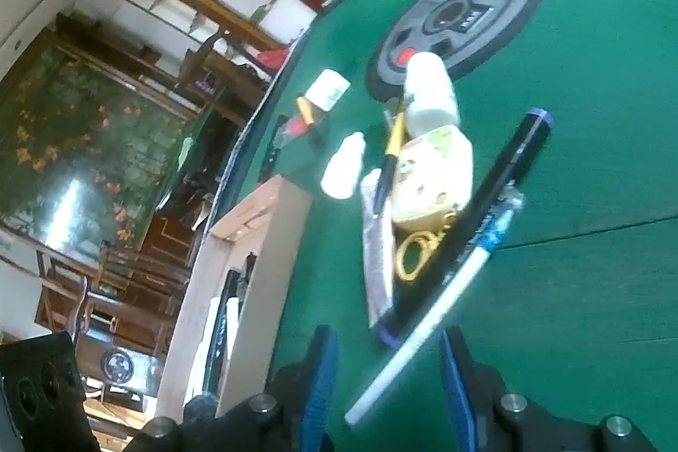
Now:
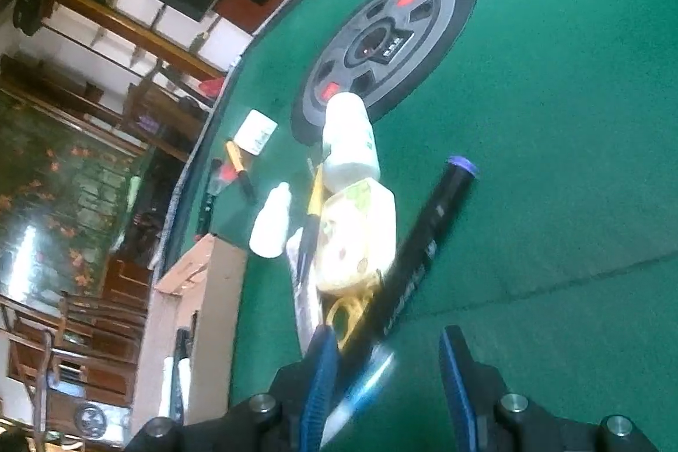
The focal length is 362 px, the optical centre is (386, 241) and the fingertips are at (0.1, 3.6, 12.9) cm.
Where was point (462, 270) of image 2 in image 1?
[536, 209]
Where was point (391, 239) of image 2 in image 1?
[468, 182]
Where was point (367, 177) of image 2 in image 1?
[448, 124]
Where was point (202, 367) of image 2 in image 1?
[253, 305]
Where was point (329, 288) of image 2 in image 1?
[405, 220]
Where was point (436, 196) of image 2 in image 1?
[516, 141]
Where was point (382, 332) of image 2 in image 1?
[455, 262]
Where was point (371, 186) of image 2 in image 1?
[452, 132]
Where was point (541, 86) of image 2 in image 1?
[612, 59]
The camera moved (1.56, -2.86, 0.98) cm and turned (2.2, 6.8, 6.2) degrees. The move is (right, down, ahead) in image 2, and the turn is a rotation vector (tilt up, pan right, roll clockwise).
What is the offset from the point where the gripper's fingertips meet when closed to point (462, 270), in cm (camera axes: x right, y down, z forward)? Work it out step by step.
Match in image 1: (536, 209)
Lens distortion: small
Without the rotation = (536, 209) rotated by (-2.2, -6.8, -6.2) degrees = (484, 211)
Parallax in y = 211 - 270 = -59 px
Pixels from centre = 211 - 241 = -30 px
Depth = (focal length × move down - pixels from centre × move ahead) / parallax = (362 × (-2.86) - (-30) × 0.98) / (-59) = (-1035.32 - (-29.4)) / (-59) = -1005.92 / (-59) = 17.0 cm
Right of the camera = (x - centre x) × depth / focal length = (462 - 386) × 17.0 / 362 = 3.6 cm
Down from the camera = (y - centre y) × depth / focal length = (270 - 241) × 17.0 / 362 = 1.4 cm
Offset = (right, down, depth) - fingertips = (3.6, 1.4, 17.0) - (0.1, 3.6, 12.9) = (3.5, -2.2, 4.1) cm
Between the fingers? no
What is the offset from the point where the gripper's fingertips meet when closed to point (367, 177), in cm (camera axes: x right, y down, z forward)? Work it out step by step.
Match in image 1: (448, 124)
Lens distortion: too large to triangulate
Estimated depth ≈ 21.4 cm
Right of the camera = (x - centre x) × depth / focal length = (367 - 386) × 21.4 / 362 = -1.1 cm
Down from the camera = (y - centre y) × depth / focal length = (177 - 241) × 21.4 / 362 = -3.8 cm
Offset = (right, down, depth) - fingertips = (-1.1, -3.8, 21.4) - (0.1, 3.6, 12.9) = (-1.2, -7.4, 8.5) cm
Between the fingers? no
